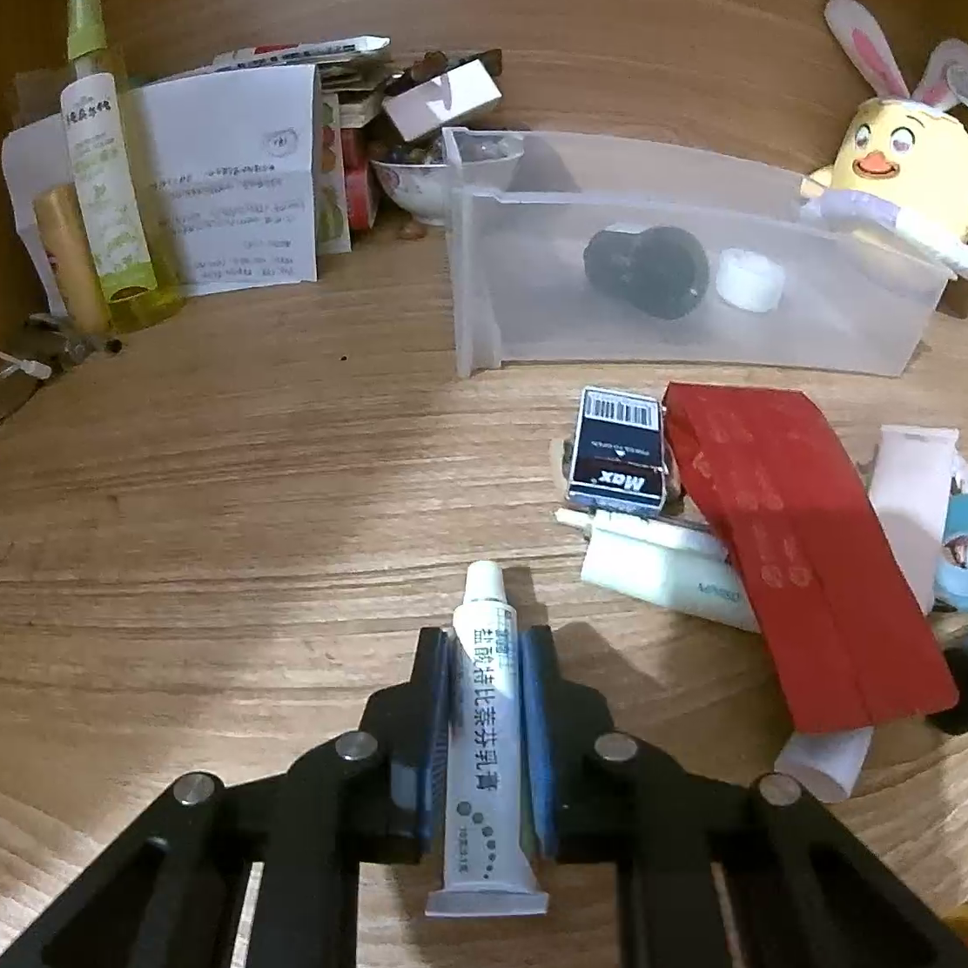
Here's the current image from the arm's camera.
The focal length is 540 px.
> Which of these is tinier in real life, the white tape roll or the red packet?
white tape roll
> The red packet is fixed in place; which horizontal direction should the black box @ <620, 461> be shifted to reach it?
right
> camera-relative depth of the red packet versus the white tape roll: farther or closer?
closer
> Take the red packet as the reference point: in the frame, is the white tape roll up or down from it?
up
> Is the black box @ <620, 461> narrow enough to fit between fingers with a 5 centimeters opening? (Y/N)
Y
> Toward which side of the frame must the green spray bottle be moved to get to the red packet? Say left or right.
right
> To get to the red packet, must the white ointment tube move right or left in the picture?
right
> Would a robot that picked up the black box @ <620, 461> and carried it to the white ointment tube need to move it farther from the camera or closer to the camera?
closer
